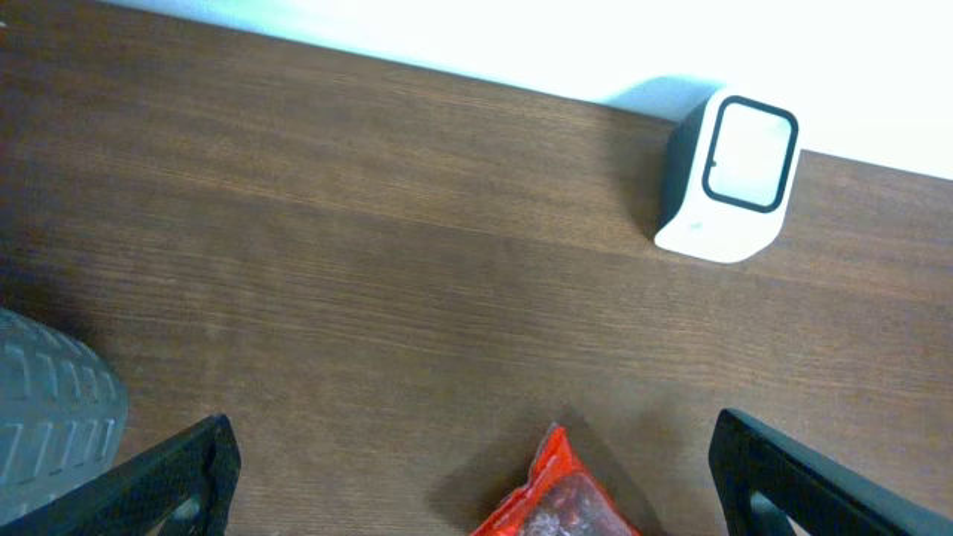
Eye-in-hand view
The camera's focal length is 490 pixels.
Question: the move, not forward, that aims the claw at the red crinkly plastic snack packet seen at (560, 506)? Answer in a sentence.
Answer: It needs 5.6 centimeters right and 21.8 centimeters down.

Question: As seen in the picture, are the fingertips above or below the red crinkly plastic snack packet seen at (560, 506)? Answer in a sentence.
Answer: The fingertips appear above the red crinkly plastic snack packet seen at (560, 506) in the picture.

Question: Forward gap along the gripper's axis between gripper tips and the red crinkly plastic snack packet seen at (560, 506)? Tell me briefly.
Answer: 15.3 centimeters.

